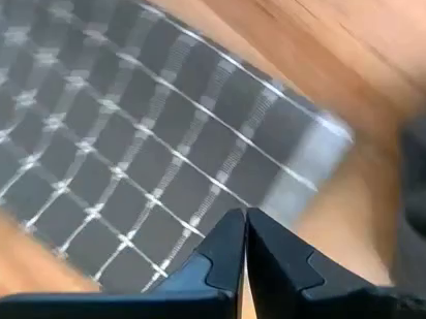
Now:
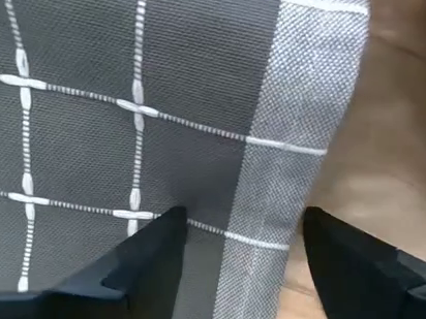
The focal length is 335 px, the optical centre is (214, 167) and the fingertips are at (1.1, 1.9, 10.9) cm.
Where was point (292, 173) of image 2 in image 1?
[297, 191]
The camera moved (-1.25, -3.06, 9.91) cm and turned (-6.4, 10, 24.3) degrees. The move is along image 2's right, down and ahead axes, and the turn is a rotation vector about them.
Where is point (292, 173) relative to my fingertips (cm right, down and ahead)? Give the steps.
Match in image 1: (297, 191)
Lens distortion: small
With the camera's turn undone = (297, 191) rotated by (6.4, -10, -24.3) degrees = (233, 131)
Shift in x = 233 - 292 = -59 px
Pixels from centre = 233 - 214 = 19 px
Depth = (focal length * move right - pixels from centre * move ahead) / shift = (335 * (-1.25) - 19 * 9.91) / (-59) = (-418.75 - 188.29) / (-59) = -607.04 / (-59) = 10.3 cm
Right of the camera = (x - centre x) * depth / focal length = (292 - 214) * 10.3 / 335 = 2.4 cm
Down from the camera = (y - centre y) * depth / focal length = (173 - 167) * 10.3 / 335 = 0.2 cm
Offset = (right, down, depth) - fingertips = (2.4, 0.2, 10.3) - (1.1, 1.9, 10.9) = (1.3, -1.7, -0.6) cm
Between the fingers? maybe
